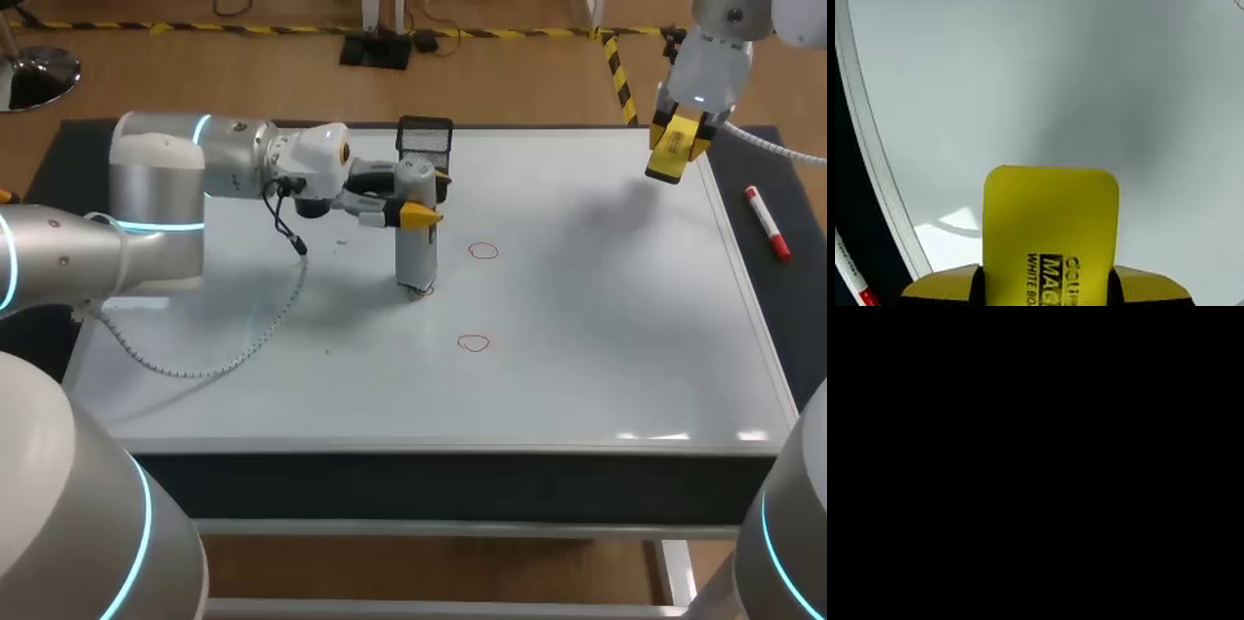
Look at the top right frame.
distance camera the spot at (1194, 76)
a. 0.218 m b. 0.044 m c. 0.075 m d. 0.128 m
a
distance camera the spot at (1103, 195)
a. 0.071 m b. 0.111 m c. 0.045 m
b
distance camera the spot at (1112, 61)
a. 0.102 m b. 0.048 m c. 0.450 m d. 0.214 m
d
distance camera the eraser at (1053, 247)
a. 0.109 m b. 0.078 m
a
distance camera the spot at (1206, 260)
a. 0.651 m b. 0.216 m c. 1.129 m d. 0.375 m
b
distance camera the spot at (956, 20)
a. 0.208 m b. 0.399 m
a
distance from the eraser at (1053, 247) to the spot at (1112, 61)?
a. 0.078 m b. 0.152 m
b
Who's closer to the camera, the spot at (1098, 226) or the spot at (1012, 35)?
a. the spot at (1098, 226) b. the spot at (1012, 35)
a
